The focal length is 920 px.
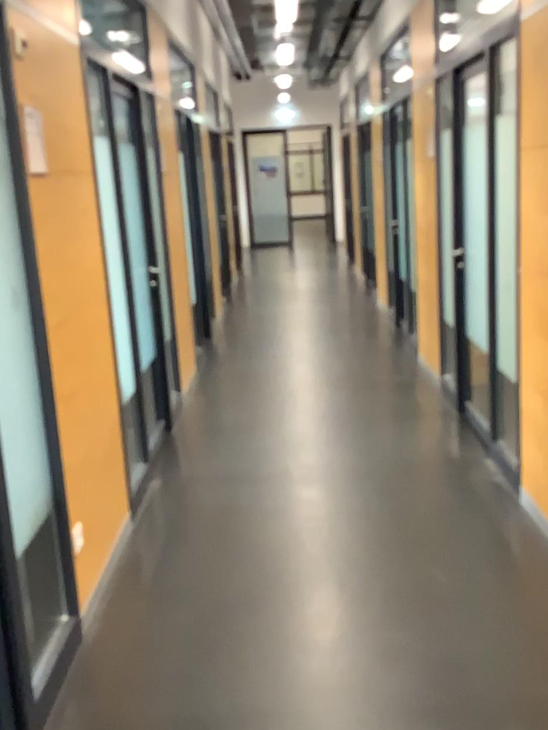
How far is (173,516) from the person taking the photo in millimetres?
4331

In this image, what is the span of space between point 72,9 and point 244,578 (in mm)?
2323

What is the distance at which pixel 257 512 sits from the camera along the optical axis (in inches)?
169

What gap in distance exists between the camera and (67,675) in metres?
2.97

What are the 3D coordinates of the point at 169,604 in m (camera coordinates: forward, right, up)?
(3.42, -0.39, -0.89)

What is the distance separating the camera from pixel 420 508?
420 cm

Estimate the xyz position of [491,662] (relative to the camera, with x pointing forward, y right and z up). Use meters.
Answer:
(2.85, 0.68, -0.93)

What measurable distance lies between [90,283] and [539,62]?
1.93m

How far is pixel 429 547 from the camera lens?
12.3 ft

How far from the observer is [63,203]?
3419 millimetres

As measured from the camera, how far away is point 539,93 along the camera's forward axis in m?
3.50

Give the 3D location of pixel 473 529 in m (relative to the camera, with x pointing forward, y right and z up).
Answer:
(3.91, 0.86, -0.71)

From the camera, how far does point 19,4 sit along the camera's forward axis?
307 centimetres

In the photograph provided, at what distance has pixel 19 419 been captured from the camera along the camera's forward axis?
2.73 m
